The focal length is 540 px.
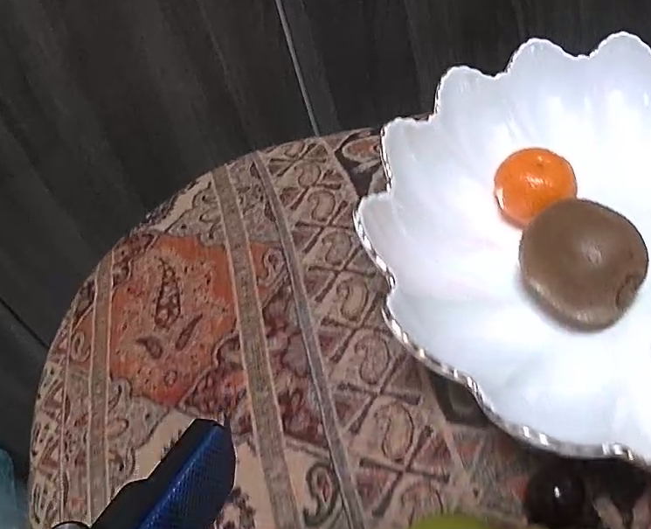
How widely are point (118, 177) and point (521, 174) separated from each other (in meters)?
0.37

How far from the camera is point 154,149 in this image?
47.6 centimetres

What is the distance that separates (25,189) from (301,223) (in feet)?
0.99

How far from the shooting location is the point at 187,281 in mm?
340

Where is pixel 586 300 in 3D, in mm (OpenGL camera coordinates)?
(113, -16, -214)

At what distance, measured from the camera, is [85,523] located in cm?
24.4

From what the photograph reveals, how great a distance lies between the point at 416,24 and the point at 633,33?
276mm

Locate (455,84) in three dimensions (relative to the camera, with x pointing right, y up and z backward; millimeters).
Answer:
(73, 106, -297)

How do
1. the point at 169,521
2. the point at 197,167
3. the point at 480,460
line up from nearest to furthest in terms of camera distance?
the point at 169,521 → the point at 480,460 → the point at 197,167

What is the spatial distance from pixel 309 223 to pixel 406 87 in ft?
0.75

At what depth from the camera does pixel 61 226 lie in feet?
1.63

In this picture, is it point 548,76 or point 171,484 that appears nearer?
point 171,484

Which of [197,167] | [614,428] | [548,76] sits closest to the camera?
[614,428]

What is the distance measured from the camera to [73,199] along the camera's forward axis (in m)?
0.48

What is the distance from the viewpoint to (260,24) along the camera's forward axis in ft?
1.39

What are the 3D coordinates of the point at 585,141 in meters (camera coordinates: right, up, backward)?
(0.160, 0.080, -0.304)

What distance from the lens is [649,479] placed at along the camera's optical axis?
18.6 centimetres

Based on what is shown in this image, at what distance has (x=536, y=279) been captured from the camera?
22.9 centimetres

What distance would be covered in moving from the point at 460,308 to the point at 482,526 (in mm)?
106

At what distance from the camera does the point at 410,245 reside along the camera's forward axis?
25.4 centimetres

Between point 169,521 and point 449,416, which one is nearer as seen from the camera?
point 169,521

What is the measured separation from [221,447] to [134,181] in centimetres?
43.3

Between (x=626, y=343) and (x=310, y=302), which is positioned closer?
(x=626, y=343)
